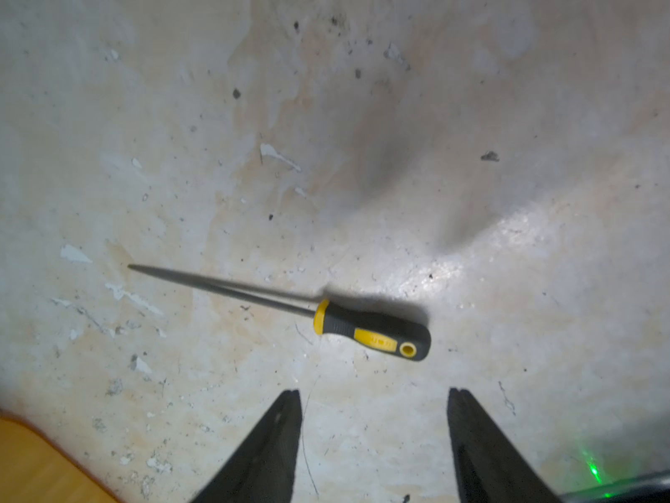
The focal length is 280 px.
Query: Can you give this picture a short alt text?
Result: A slender pointed tool with a black and yellow handle lies on a worn, pale surface below a robot's gripper.
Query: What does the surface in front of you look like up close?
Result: Pale, with dark specks and scuffs
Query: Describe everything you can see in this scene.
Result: A long, thin tool with a tapered grey shaft and a black and yellow handle lies on a pale, stained surface. My two dark gripper fingers reach in from the bottom edge. Part of something yellow-orange shows in the bottom left corner, and there is a green glow near a dark object at the bottom right.
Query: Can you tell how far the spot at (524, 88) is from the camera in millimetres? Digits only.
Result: 102
